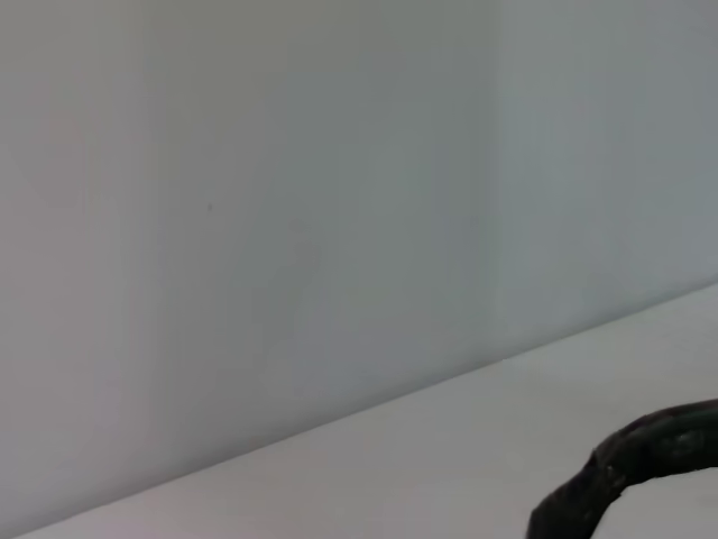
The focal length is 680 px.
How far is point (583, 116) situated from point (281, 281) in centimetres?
30.6

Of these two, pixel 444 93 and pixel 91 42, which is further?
pixel 444 93

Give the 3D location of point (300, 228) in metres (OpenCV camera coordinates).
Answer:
(-0.034, -0.029, 0.453)

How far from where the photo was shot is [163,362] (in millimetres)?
423

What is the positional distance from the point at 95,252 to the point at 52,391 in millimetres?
83

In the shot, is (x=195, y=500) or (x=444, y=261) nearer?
(x=195, y=500)

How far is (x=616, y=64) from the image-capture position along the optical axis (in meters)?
0.59

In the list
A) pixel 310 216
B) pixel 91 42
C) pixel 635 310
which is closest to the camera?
pixel 91 42

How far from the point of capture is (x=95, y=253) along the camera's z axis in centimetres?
38.4

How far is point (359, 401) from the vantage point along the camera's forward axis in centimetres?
52.2

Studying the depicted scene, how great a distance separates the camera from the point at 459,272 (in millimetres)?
547

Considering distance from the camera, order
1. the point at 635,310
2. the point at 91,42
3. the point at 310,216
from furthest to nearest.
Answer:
the point at 635,310
the point at 310,216
the point at 91,42

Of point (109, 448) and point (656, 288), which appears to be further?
point (656, 288)

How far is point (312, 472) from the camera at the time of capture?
43.2 centimetres

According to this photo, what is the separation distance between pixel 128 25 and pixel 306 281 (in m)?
0.19

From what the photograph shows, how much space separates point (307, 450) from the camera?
0.46m

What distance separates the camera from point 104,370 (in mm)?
404

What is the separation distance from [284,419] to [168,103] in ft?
0.75

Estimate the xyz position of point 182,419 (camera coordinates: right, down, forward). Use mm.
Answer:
(-109, 94, 441)

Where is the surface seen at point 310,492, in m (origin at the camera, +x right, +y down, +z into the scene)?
(-0.025, 0.132, 0.412)

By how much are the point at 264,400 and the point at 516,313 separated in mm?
246

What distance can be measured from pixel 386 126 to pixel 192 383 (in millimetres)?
215

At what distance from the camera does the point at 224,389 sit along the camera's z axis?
45.3 centimetres
